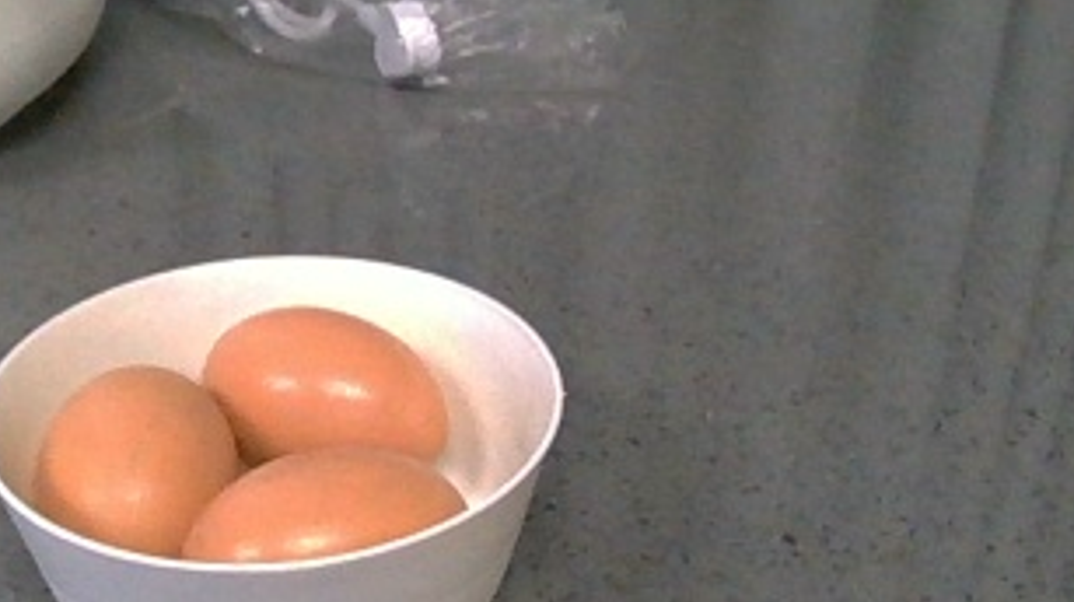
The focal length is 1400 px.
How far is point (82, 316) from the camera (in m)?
0.309
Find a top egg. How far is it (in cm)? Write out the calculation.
Location: (306, 376)
Edge pixels: (204, 384), (435, 380)
Size in pixels = √((435 − 204)² + (384 − 380)²) = 231 px
True size ≈ 5.1 cm
Distance = focal length × true size / size in pixels = 1400 × 5.1 / 231 = 30.9 cm
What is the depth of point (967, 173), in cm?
50.0
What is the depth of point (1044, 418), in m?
0.359
